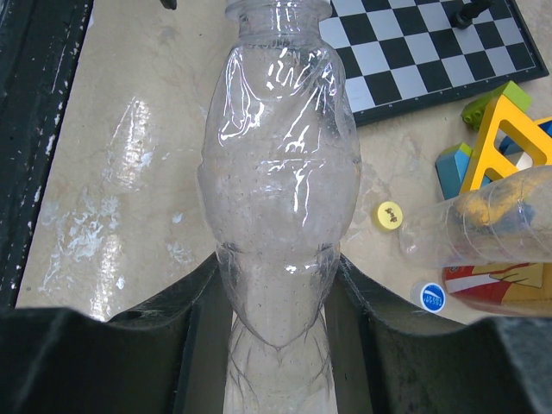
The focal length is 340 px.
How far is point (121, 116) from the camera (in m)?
0.303
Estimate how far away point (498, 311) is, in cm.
30.7
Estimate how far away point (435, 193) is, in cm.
37.3
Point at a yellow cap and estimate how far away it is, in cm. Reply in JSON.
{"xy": [385, 215], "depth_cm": 34.0}
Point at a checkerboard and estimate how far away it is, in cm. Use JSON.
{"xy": [407, 60], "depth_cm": 37.2}
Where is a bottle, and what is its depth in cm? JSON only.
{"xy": [279, 172], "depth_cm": 8.7}
